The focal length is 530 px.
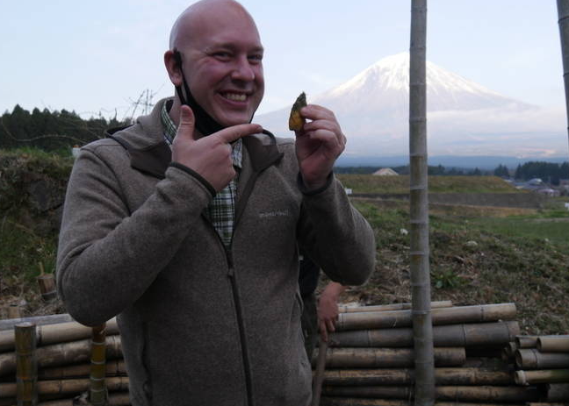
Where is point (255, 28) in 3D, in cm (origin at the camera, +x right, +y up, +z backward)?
(-10, 57, -173)

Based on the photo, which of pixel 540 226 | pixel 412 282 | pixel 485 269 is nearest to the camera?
pixel 412 282

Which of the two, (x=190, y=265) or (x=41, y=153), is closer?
(x=190, y=265)

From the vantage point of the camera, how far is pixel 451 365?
442 cm

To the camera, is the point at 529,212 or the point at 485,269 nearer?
the point at 485,269

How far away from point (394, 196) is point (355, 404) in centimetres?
3499

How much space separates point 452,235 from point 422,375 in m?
4.08

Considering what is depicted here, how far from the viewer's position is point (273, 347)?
69.8 inches

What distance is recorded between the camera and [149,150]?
67.9 inches

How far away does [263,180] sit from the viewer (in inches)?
71.4

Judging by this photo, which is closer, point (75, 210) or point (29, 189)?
point (75, 210)

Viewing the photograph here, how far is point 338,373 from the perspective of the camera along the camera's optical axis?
438 centimetres

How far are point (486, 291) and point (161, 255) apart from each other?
17.9 ft

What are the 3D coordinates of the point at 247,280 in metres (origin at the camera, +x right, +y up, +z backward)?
(-0.12, -0.25, -1.72)

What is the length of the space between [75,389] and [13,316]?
3.82 feet

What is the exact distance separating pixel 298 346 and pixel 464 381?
9.68 feet

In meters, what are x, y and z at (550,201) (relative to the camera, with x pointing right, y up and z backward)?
(28.92, 0.19, -57.34)

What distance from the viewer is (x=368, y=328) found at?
4460 millimetres

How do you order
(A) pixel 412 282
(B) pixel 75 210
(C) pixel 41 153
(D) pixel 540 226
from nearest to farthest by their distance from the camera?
(B) pixel 75 210 → (A) pixel 412 282 → (C) pixel 41 153 → (D) pixel 540 226

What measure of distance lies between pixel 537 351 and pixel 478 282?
7.17 feet

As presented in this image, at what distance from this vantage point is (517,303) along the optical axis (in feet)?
19.4

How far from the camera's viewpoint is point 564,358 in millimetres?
4029

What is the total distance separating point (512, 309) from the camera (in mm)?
4388
